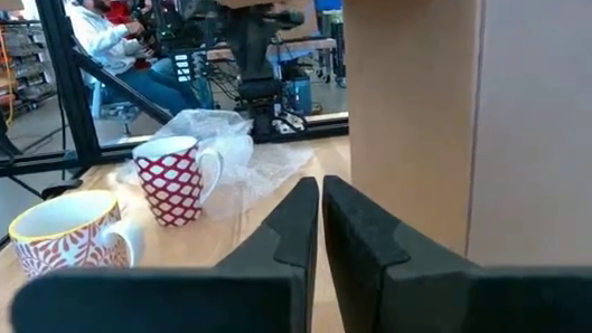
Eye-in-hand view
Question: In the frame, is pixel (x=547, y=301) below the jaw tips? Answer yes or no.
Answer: yes

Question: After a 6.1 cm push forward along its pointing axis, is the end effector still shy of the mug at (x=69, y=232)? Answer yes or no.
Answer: yes

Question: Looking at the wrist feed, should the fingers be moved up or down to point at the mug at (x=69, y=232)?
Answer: down

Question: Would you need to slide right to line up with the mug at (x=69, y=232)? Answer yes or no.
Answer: no

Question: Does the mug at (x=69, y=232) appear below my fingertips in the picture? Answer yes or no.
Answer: yes

